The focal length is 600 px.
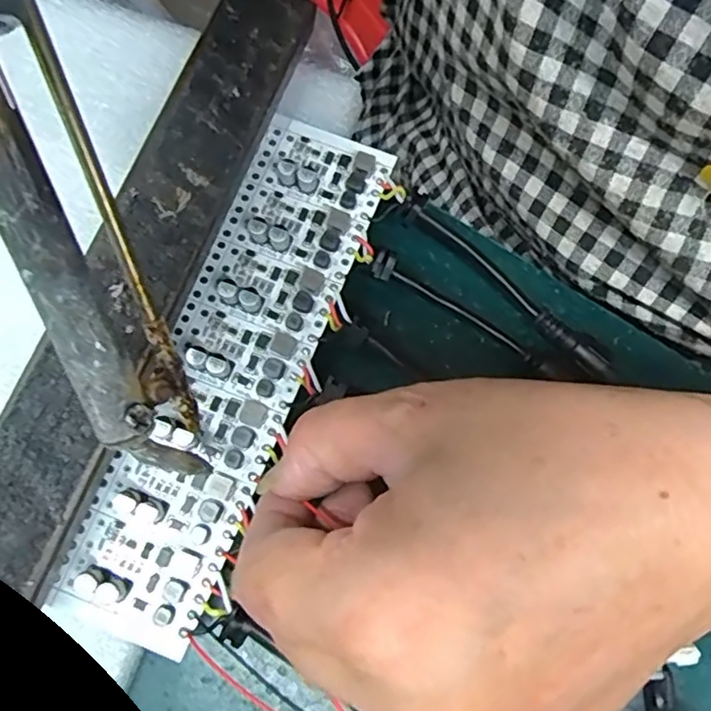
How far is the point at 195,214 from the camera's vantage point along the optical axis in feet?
0.599

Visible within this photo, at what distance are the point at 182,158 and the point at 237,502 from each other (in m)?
0.106

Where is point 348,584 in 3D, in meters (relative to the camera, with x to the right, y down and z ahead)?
(-0.001, 0.042, 0.109)

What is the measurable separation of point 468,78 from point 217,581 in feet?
0.580

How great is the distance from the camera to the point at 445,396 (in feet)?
0.454

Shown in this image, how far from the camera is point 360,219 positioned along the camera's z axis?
0.206 metres

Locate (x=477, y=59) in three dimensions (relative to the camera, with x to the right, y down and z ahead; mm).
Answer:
(36, -88, 179)

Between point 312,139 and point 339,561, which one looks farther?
point 312,139

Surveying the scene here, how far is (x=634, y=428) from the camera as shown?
12.0 cm

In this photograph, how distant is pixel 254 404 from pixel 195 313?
1.42 inches

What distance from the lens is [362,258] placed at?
0.663 ft

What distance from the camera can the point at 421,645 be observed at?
103 millimetres

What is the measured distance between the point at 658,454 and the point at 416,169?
0.622ft

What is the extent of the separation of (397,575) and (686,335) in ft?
0.484

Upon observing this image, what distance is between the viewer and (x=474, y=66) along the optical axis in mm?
183

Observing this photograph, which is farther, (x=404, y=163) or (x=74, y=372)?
(x=404, y=163)

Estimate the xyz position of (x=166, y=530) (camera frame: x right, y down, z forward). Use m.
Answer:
(-0.056, 0.052, 0.177)

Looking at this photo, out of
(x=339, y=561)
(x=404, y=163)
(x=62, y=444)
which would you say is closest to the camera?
(x=339, y=561)

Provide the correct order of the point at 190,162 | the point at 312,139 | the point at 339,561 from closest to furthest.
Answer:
the point at 339,561
the point at 190,162
the point at 312,139

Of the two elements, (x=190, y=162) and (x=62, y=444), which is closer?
(x=62, y=444)

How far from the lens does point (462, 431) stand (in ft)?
0.413

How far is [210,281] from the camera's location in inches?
7.79
